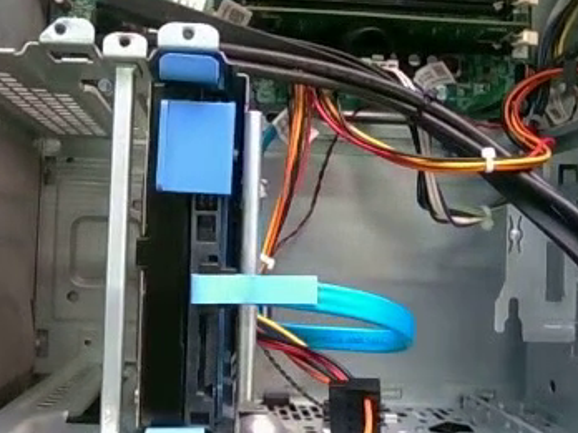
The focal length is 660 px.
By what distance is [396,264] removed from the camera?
1.149ft

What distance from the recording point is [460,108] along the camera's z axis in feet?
1.121

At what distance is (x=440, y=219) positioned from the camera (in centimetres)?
30.8

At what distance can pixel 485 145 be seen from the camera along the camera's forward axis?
10.50 inches

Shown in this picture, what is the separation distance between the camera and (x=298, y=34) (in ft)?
1.053

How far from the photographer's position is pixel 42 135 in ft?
1.040

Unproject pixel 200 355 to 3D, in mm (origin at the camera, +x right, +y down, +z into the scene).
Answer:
(-26, 40, 188)

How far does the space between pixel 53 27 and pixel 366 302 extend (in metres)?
0.116

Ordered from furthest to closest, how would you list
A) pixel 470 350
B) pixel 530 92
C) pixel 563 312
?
pixel 470 350 → pixel 530 92 → pixel 563 312

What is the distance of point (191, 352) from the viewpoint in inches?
7.37

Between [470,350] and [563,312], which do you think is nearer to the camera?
[563,312]

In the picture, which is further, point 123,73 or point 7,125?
point 7,125

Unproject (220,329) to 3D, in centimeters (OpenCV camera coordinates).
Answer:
(-2.0, 3.3, 19.0)

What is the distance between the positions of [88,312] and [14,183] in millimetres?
80

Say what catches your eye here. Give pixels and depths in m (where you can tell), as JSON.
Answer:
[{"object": "light blue data cable", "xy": [342, 309]}, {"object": "disk", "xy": [195, 309], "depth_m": 0.188}]

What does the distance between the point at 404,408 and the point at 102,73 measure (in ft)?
0.733

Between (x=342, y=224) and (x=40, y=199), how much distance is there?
156 mm

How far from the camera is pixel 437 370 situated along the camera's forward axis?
0.348 m
